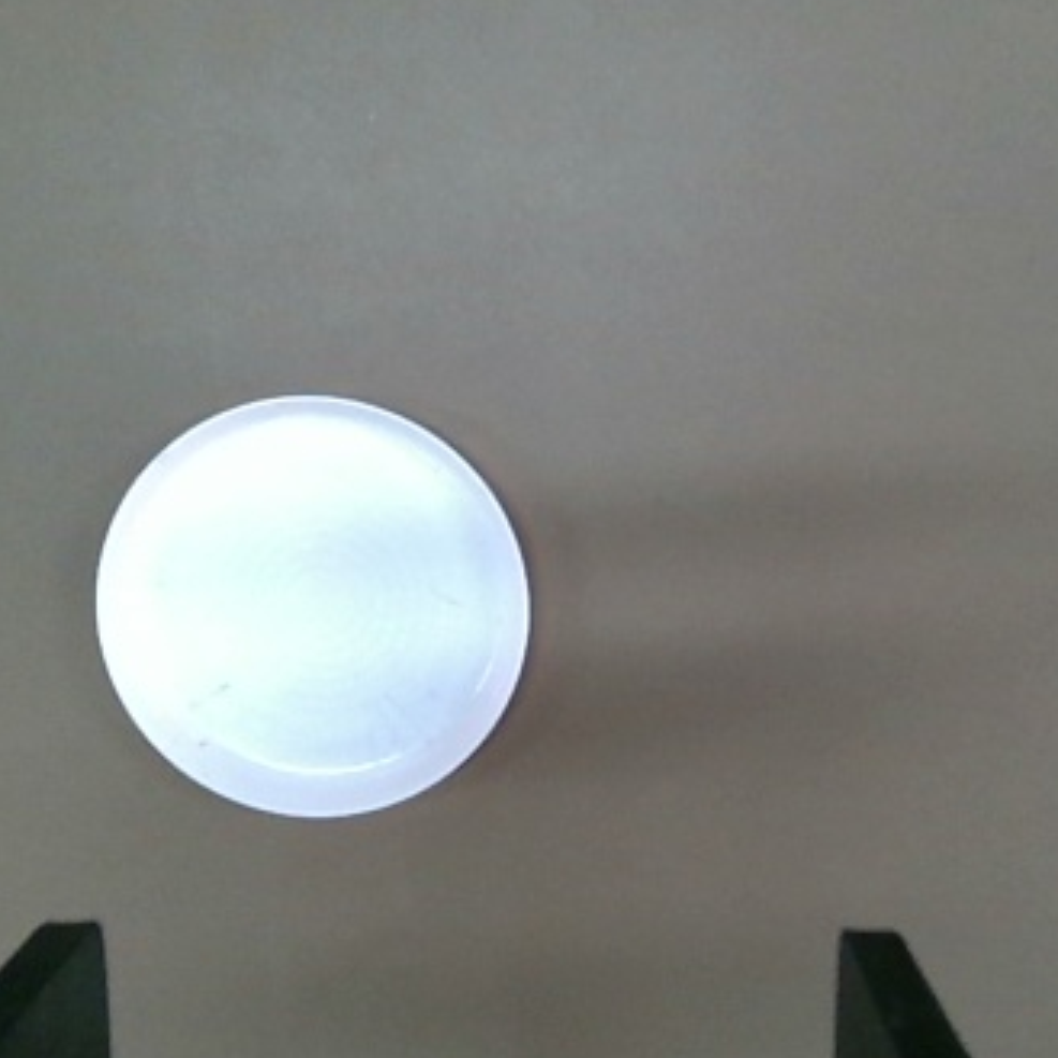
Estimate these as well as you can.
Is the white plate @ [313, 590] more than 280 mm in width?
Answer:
no
